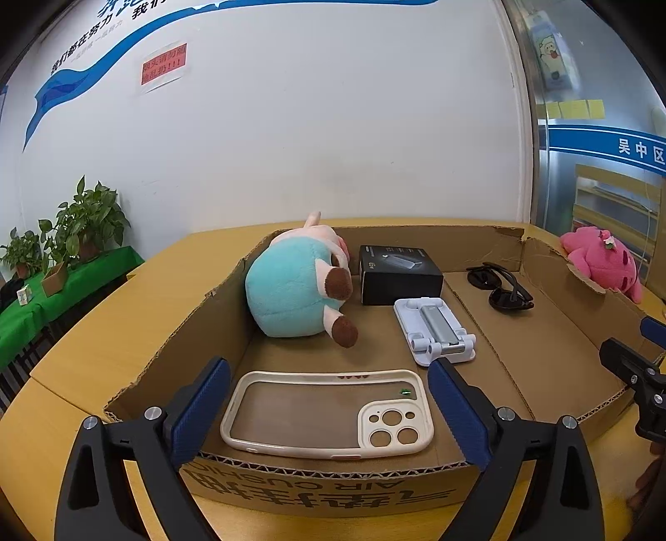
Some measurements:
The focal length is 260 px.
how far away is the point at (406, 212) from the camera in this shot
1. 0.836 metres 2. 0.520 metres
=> 1
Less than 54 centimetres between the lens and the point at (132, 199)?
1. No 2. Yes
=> 1
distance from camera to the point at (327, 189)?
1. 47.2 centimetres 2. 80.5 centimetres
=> 2
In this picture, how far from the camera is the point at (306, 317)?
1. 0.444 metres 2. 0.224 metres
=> 2
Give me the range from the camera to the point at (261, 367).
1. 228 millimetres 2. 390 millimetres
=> 1
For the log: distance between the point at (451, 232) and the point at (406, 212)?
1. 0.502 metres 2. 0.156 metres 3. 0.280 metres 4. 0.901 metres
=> 1
